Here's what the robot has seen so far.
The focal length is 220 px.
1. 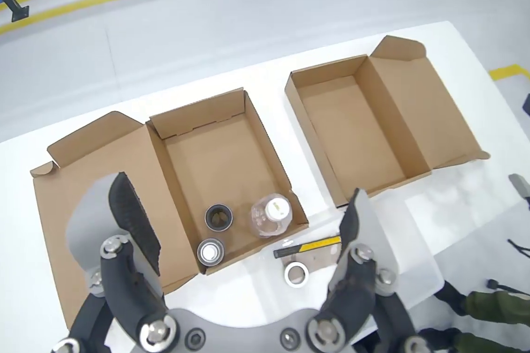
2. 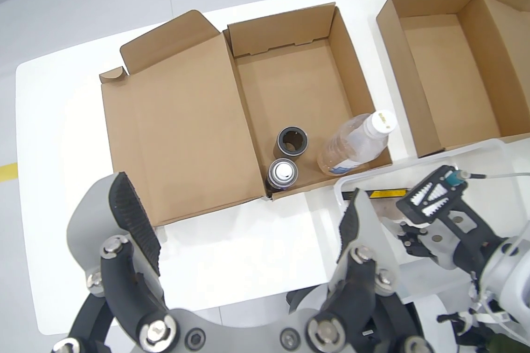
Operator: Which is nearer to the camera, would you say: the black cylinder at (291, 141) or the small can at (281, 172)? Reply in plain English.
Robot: Measured from the camera, the closer of the black cylinder at (291, 141) and the small can at (281, 172) is the small can.
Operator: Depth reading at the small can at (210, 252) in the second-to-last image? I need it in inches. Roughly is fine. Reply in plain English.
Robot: Along the camera's viewing axis, the small can at (210, 252) in the second-to-last image is 14 in out.
